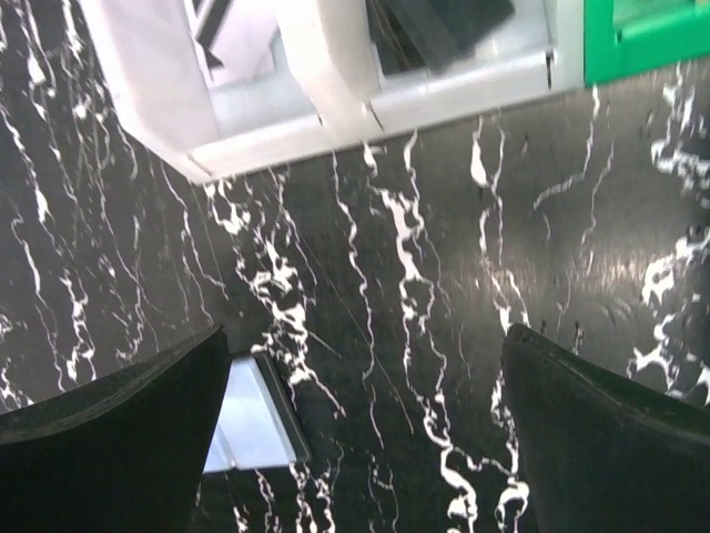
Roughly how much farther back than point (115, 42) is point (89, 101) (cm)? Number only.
11.0

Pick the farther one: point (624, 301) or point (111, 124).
point (111, 124)

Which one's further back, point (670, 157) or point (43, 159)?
point (43, 159)

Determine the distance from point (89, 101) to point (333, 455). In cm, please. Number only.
33.9

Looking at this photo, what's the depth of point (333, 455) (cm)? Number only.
39.6

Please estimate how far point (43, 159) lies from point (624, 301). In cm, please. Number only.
45.4

